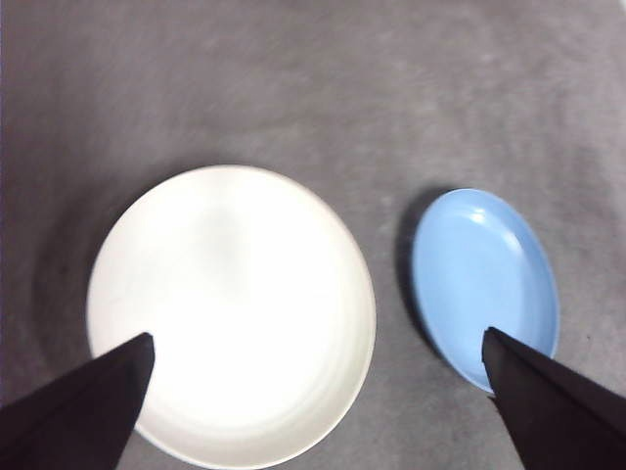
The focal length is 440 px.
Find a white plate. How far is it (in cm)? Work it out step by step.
Location: (232, 311)
Edge pixels: (159, 185), (309, 448)
Apparent span = sqrt((309 - 159)^2 + (448 - 185)^2) = 303 px
Physical span ≈ 20.0 cm
Distance = focal length * physical span / apparent span = 440 * 20.0 / 303 = 29.0 cm
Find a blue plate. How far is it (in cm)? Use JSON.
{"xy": [483, 284], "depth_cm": 45.8}
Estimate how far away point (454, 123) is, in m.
0.516
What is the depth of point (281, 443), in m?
0.297
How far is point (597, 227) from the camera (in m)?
0.617
